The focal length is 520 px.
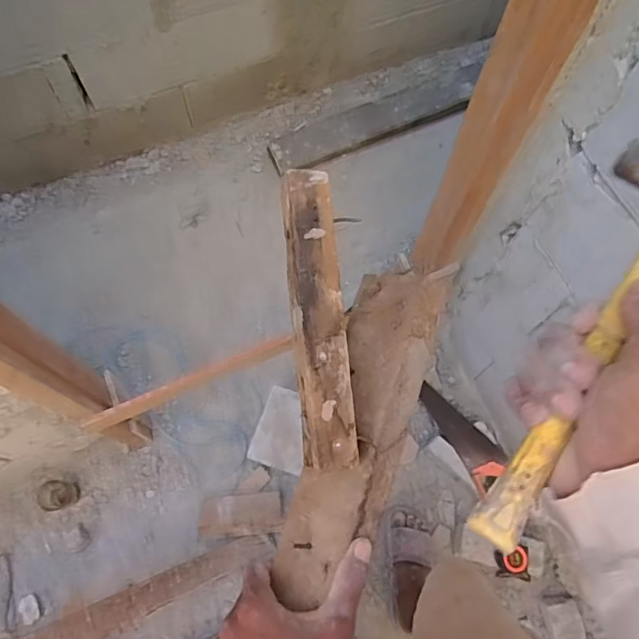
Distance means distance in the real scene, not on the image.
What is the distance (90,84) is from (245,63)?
46.0 centimetres

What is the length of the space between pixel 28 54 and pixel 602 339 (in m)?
1.501

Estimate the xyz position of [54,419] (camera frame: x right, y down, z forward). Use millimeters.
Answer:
(-507, 192, 1001)

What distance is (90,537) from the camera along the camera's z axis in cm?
131.9

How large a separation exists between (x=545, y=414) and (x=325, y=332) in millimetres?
174

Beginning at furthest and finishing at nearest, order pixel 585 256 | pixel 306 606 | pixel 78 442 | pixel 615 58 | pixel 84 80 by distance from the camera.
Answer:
pixel 84 80
pixel 78 442
pixel 585 256
pixel 615 58
pixel 306 606

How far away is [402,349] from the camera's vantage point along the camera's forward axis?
0.450 m

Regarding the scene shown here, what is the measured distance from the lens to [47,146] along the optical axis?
1561mm

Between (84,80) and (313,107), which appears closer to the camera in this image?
(84,80)

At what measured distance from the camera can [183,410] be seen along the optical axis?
1429 millimetres

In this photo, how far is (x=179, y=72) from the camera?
1549 millimetres

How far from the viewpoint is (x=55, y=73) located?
1380 mm

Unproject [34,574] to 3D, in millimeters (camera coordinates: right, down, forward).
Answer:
(-698, 624, 1280)

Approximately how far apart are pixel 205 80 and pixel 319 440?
4.922ft

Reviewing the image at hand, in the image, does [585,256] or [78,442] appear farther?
[78,442]

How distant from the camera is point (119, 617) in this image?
3.405ft

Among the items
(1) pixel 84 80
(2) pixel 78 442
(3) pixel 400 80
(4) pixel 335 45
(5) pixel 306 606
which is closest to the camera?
(5) pixel 306 606

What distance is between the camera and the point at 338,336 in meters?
0.416

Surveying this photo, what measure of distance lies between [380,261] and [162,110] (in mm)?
837

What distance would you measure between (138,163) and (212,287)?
512 millimetres

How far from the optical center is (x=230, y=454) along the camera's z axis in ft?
4.651

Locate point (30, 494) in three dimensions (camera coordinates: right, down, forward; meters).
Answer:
(-0.714, 0.433, 1.291)

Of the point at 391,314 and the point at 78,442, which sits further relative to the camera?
the point at 78,442
